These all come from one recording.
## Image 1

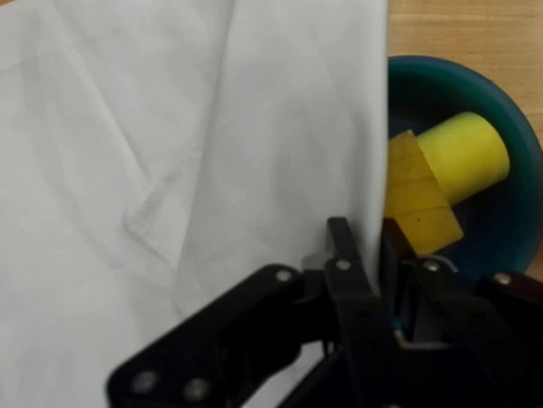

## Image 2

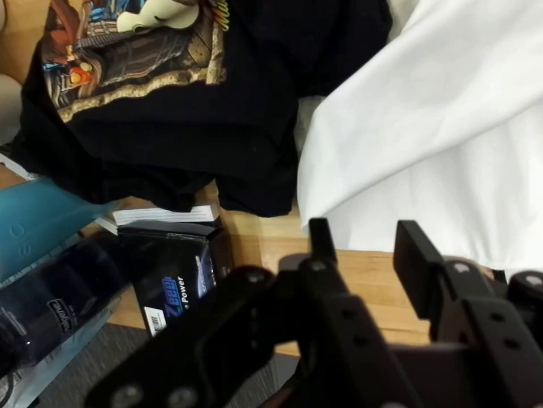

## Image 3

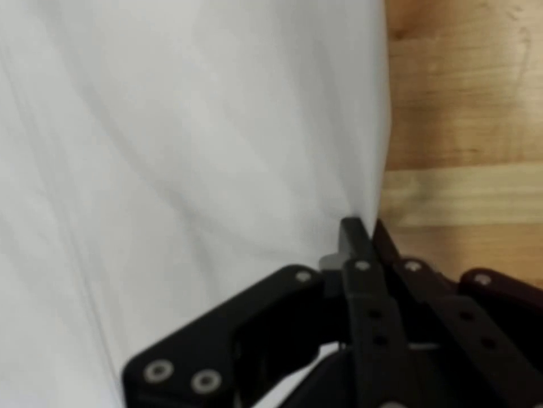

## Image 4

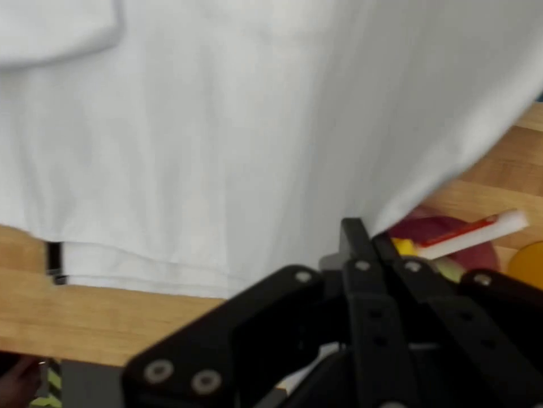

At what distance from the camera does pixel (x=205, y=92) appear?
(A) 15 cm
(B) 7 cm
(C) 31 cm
(C) 31 cm
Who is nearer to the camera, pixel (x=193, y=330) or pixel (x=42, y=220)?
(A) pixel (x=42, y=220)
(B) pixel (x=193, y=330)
(B) pixel (x=193, y=330)
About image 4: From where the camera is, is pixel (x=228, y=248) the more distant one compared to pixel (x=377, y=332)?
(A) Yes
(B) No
(A) Yes
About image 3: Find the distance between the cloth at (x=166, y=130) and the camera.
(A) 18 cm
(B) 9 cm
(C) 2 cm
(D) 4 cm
(A) 18 cm
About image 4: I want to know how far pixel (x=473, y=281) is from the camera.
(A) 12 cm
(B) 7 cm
(A) 12 cm
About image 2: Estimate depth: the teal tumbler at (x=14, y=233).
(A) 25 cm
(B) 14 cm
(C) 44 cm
(C) 44 cm
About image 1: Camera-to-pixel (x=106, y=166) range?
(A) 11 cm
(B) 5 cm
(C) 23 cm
(C) 23 cm
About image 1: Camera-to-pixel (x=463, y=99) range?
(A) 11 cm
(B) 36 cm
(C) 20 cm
(C) 20 cm
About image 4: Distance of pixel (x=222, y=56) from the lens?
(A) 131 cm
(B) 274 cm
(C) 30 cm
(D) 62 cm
(C) 30 cm
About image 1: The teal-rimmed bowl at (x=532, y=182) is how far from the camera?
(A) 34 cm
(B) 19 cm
(B) 19 cm
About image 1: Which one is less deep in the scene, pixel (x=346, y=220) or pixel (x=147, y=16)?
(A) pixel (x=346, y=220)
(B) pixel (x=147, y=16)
(A) pixel (x=346, y=220)
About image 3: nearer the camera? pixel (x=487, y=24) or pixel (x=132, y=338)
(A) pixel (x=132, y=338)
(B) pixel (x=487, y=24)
(B) pixel (x=487, y=24)
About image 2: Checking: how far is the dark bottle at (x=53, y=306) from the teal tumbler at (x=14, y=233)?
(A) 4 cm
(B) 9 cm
(B) 9 cm
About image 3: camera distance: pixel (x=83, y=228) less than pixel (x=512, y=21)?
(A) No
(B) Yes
(A) No
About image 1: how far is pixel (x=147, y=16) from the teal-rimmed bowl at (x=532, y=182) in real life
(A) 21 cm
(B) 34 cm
(A) 21 cm
